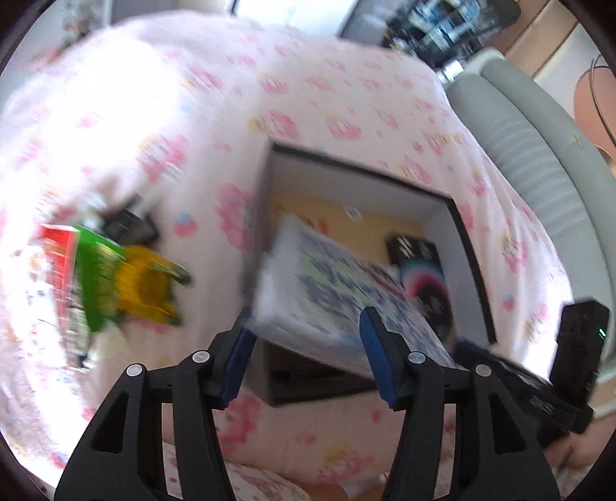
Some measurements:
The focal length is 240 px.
### depth from camera for the spot at (306,450)
~8.2 inches

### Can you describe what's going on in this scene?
A black two-fingered gripper is reaching over an open box with a dark rim, where a pale printed packet lies across the opening. The box rests on a white cloth with a pink pattern, and a few small, colourful wrapped items sit off to the left. A padded seat back is visible on the right.

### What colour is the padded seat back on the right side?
Pale grey-green

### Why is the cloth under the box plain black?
The cloth isn't plain black; it is whitish with a pink pattern.

